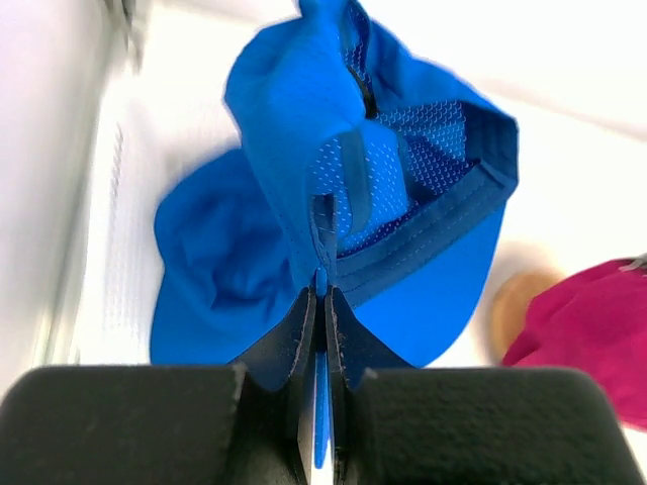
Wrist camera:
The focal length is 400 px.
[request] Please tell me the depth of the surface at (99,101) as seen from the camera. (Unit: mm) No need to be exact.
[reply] 439 mm.
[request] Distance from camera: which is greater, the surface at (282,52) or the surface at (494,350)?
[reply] The surface at (494,350).
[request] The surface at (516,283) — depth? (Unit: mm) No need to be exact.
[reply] 573 mm.
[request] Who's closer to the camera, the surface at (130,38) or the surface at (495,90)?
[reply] The surface at (130,38).
